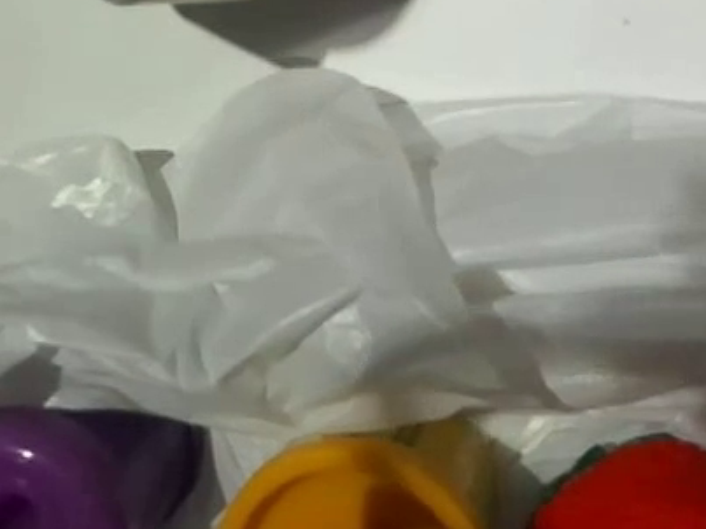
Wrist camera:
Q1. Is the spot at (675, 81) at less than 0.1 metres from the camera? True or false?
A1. false

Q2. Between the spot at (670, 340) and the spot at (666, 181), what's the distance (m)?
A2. about 0.031 metres

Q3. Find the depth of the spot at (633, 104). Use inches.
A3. about 9.7 inches

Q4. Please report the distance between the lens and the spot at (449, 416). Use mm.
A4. about 246 millimetres

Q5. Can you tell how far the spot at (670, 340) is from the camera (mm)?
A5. about 237 millimetres

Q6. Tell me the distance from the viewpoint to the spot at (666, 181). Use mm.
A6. about 225 millimetres

